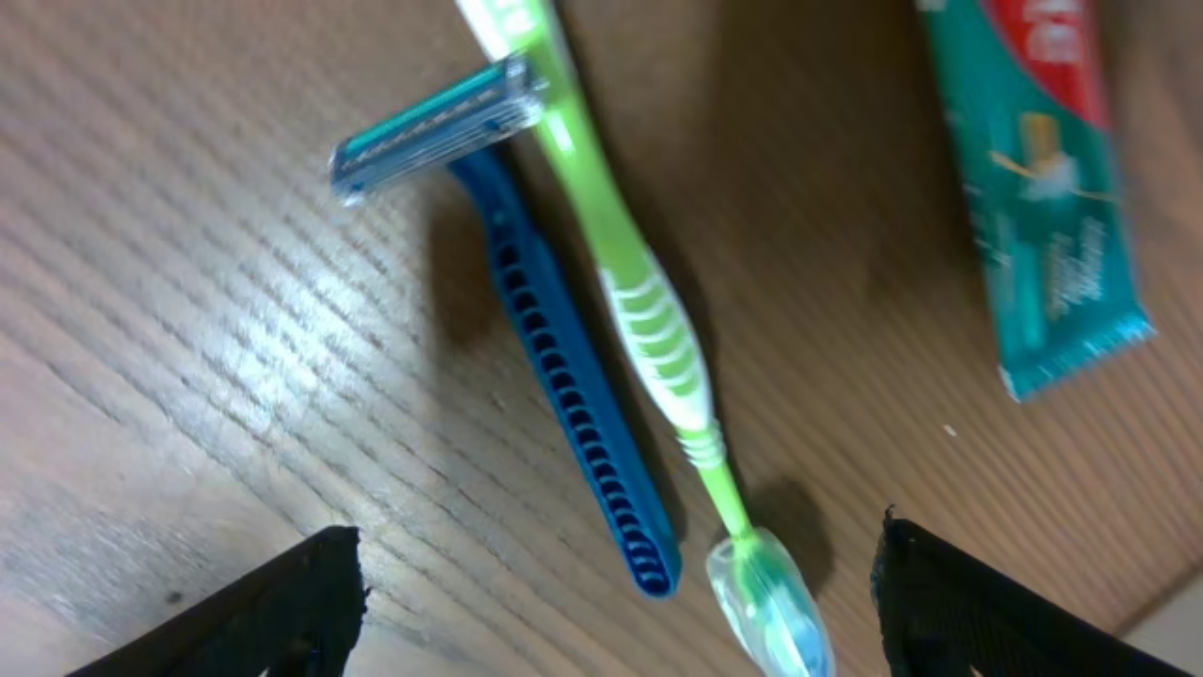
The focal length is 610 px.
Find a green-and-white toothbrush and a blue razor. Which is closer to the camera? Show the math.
Green-and-white toothbrush: at (771, 610), depth ≈ 13.4 cm
Blue razor: at (440, 132), depth ≈ 10.1 cm
Comparison: 10.1 < 13.4
Closer: blue razor
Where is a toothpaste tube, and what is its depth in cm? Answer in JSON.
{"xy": [1012, 46], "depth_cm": 10.4}
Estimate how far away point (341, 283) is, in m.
0.119
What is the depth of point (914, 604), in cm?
8.3
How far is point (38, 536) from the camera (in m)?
0.127
